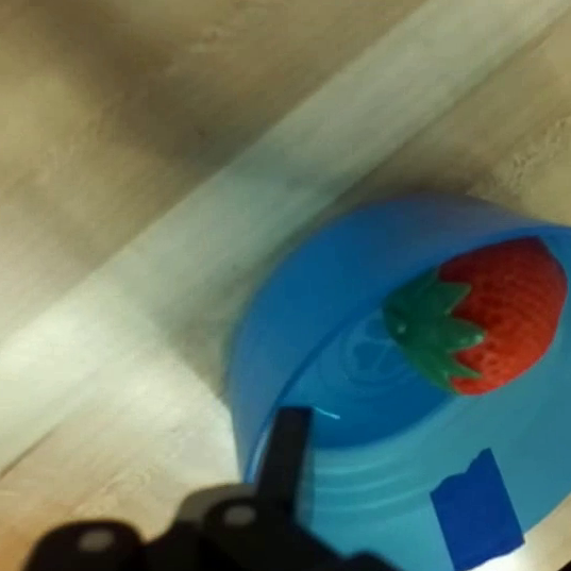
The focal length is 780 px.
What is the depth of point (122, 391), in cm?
20.1
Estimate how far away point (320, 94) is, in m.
0.181
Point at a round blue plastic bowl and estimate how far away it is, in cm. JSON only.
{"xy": [440, 470], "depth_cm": 25.6}
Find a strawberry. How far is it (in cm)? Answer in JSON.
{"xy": [473, 316], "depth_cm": 18.6}
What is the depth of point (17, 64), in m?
0.149
